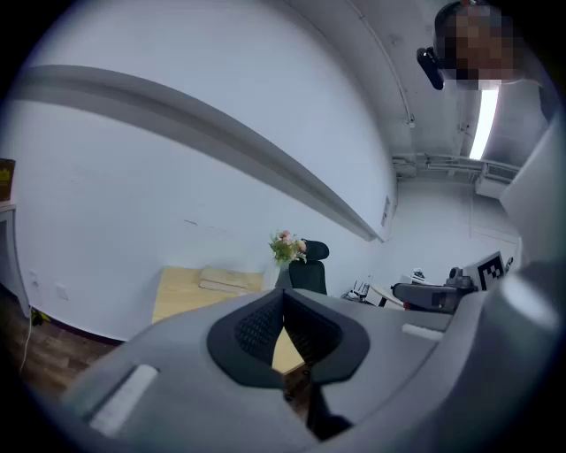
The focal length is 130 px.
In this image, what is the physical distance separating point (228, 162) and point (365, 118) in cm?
179.1

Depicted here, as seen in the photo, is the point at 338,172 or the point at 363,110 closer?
the point at 338,172

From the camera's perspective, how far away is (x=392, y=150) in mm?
2089

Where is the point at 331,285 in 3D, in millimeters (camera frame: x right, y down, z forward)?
(653, 828, 1668)

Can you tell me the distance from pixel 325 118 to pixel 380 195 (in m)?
1.704

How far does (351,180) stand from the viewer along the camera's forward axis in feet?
3.816

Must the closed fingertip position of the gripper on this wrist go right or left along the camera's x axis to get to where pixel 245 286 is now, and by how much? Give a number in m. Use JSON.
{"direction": "left", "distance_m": 0.192}

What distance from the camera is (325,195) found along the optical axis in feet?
3.774

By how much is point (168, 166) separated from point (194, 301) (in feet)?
1.975

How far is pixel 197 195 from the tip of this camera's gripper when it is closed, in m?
0.680

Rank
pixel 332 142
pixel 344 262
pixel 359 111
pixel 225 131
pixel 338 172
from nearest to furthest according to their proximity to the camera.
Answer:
pixel 225 131 → pixel 332 142 → pixel 338 172 → pixel 359 111 → pixel 344 262

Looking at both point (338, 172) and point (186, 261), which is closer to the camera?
point (186, 261)

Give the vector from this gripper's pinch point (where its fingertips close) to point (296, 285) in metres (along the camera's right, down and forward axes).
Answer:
(0.084, 0.363, 0.753)

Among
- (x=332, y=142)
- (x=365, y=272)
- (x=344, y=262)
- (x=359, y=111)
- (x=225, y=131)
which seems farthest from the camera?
(x=365, y=272)

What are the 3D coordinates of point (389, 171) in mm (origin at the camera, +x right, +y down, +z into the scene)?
(2128, -1074, 2150)

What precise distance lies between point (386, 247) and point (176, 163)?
12.383ft

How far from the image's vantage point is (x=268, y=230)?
0.892m

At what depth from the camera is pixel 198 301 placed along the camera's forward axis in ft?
1.423

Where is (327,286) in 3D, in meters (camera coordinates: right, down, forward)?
(0.580, 0.806, 1.606)

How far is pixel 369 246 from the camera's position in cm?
241.8

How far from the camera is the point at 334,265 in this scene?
1.602 metres

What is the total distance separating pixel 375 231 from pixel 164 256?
256.3 centimetres

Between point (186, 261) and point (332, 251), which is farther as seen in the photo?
point (332, 251)

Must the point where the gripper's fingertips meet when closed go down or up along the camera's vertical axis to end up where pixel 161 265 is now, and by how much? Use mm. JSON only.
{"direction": "down", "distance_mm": 157}

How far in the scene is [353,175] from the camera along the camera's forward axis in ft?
3.840

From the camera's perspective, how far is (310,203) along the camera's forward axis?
1.098m

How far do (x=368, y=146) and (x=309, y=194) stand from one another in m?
1.141
